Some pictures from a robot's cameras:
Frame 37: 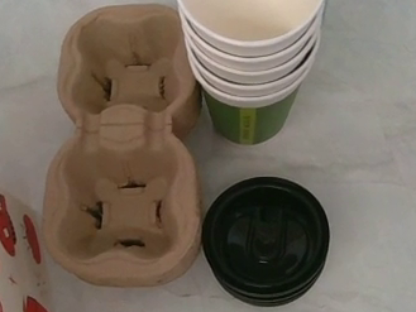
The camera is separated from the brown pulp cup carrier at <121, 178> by 14.8 inches.
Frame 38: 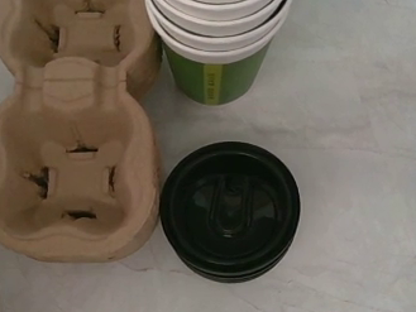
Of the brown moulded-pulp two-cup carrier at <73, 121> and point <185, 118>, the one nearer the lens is the brown moulded-pulp two-cup carrier at <73, 121>.
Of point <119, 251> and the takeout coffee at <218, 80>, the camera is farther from the takeout coffee at <218, 80>.
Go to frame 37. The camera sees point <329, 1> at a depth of 19.5 inches.
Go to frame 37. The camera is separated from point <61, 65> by 15.0 inches.
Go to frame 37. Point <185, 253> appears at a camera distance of 12.5 inches.
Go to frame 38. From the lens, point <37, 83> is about 12.3 inches away.
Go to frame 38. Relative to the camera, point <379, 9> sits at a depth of 16.8 inches.
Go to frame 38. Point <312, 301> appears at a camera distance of 13.9 inches.
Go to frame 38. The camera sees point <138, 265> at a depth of 14.2 inches.
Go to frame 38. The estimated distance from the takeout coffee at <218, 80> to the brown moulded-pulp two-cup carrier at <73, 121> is 3.9 inches.
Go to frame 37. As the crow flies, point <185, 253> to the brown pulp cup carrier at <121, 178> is 3.5 inches.
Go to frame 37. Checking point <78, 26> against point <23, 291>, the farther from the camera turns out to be point <78, 26>.
